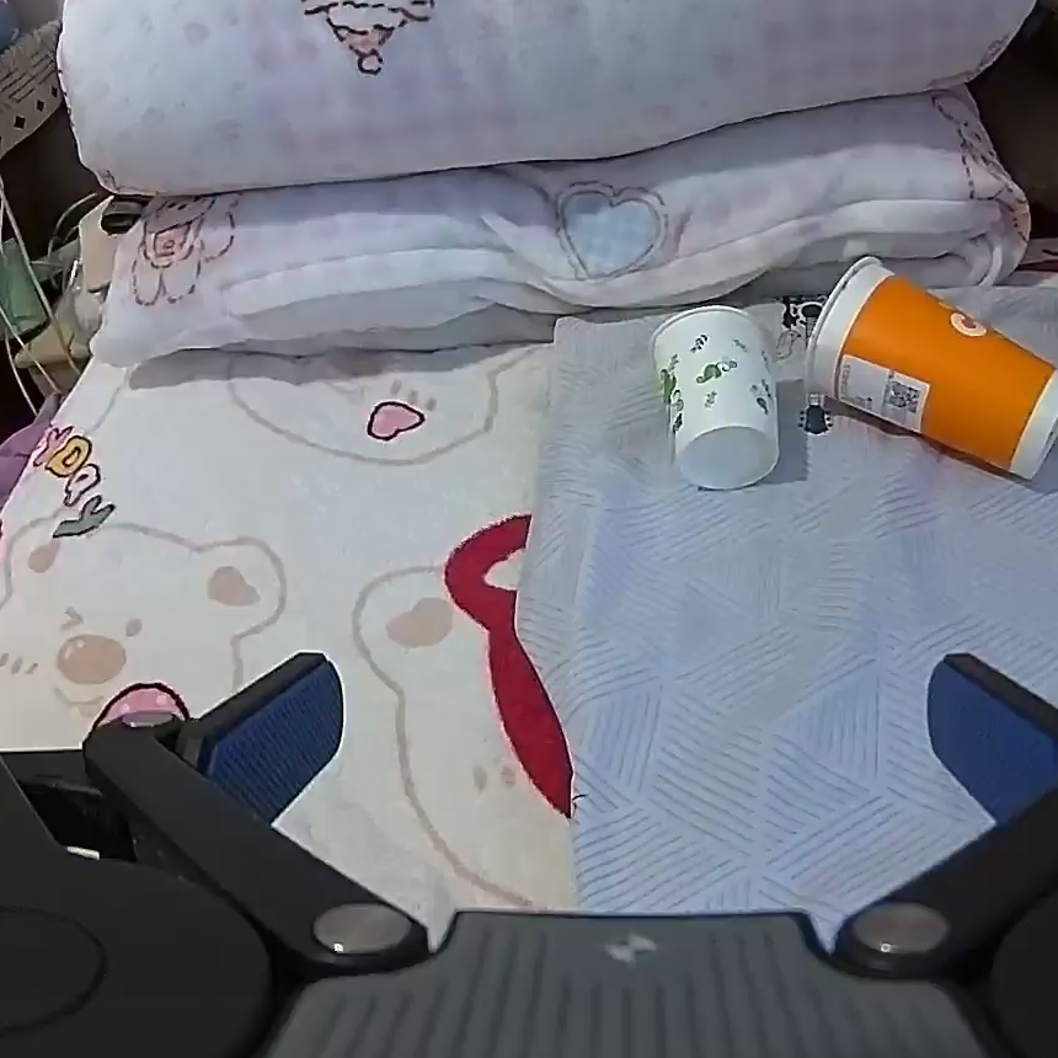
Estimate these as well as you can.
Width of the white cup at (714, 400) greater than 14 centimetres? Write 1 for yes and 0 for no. 0
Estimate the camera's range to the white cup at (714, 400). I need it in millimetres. 463 millimetres.
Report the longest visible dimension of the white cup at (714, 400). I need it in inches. 4 inches.
